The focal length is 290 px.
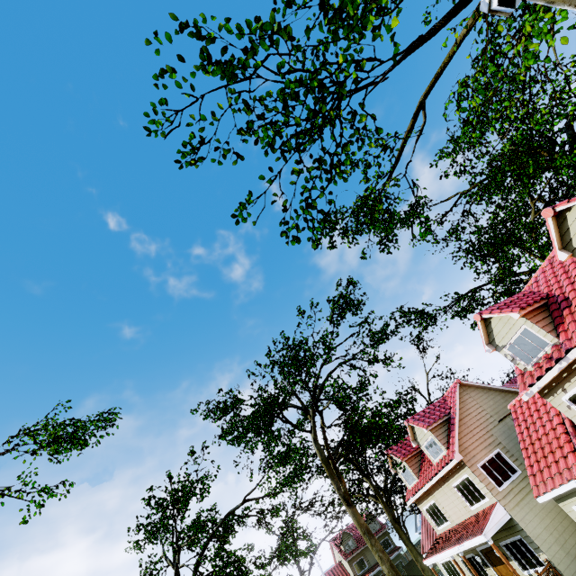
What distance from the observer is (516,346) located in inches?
475

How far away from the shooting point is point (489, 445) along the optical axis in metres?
17.0

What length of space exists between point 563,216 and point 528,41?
5892mm

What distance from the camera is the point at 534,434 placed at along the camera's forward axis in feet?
47.3

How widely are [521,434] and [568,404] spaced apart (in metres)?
5.91

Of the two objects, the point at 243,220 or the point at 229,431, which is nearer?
the point at 243,220

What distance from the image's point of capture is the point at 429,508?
20.1 metres

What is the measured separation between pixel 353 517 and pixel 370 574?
967 inches

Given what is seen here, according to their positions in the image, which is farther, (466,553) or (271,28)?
(466,553)

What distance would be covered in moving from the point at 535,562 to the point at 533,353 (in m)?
11.2

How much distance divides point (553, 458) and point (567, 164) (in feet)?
54.3

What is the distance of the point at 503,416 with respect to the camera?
727 inches

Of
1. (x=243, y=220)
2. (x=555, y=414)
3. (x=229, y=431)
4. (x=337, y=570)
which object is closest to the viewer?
(x=243, y=220)

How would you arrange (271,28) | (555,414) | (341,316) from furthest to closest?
(341,316)
(555,414)
(271,28)

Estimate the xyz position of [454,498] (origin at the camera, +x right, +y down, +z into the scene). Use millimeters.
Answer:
(10199, 12838, 17594)

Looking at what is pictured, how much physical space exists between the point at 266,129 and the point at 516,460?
2150 cm

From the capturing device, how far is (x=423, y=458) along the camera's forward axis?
828 inches

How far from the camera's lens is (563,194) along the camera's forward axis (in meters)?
25.2

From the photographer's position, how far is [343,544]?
44.9m

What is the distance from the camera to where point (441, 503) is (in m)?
18.8

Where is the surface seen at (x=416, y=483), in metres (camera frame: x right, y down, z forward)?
(9.09, 13.87, 20.41)

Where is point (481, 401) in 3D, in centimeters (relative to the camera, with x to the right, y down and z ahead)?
(1291, 758, 1917)

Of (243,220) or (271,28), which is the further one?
(243,220)
